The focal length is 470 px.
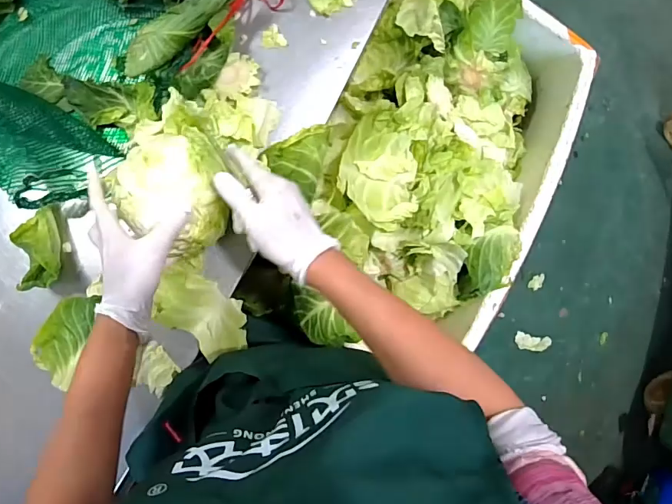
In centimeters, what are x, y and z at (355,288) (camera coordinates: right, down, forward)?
(1.7, 3.1, 40.4)

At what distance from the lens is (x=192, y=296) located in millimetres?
553

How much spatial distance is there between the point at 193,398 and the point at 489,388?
271mm

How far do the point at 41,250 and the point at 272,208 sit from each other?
1.058 ft

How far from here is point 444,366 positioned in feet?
1.20

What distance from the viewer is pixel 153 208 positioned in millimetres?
427

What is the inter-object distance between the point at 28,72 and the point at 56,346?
1.292 feet

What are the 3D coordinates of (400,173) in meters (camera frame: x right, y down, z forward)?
(0.092, -0.106, 0.650)

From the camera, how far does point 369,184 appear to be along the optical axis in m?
0.65

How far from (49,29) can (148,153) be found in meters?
0.33

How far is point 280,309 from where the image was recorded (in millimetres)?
655

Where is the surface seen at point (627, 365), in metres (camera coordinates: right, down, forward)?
(1.100, 0.410, 1.449)

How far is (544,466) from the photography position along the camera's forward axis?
0.27 m

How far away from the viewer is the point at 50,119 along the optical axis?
0.49 metres

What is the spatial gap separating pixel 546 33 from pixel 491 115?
19.5cm

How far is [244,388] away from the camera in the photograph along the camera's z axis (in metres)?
0.44

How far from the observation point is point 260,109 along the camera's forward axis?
1.805 ft
